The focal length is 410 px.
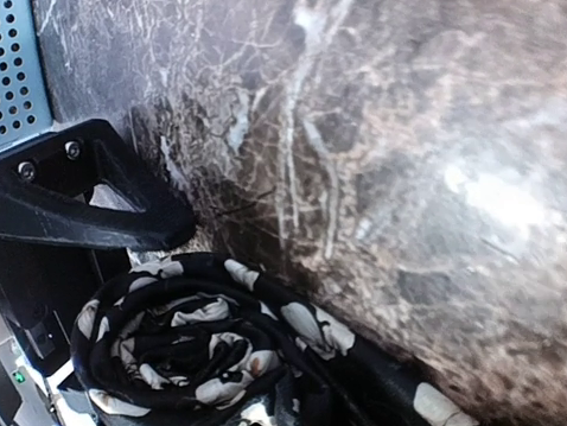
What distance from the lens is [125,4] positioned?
0.112 meters

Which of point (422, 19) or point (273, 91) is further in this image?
point (273, 91)

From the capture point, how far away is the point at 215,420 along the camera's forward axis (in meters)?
0.071

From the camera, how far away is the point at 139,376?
80 millimetres

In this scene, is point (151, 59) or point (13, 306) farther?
point (13, 306)

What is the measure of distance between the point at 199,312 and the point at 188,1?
2.80 inches

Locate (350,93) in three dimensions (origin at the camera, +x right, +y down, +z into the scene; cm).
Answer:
(0.9, -1.7, 5.5)

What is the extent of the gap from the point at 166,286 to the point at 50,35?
10.45 inches

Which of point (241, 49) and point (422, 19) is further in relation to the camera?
point (241, 49)

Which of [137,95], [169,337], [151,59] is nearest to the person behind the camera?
[169,337]

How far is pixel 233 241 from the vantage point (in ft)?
0.348

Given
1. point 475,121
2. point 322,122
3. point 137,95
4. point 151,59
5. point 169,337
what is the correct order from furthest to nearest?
point 137,95, point 151,59, point 169,337, point 322,122, point 475,121

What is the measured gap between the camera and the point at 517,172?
40 mm

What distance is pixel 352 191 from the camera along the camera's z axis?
63mm

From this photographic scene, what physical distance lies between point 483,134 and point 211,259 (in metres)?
0.073

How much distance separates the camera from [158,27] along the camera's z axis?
0.098 metres

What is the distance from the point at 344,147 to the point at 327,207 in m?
0.012

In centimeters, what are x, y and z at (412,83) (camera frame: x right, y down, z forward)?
(1.6, -1.6, 4.7)

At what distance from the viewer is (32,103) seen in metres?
0.336

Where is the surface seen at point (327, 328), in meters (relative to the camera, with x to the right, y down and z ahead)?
(0.008, 0.022, 0.075)

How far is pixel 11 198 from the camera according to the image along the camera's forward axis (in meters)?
0.107

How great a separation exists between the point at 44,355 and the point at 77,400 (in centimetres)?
2.7

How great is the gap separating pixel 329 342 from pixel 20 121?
0.387 meters
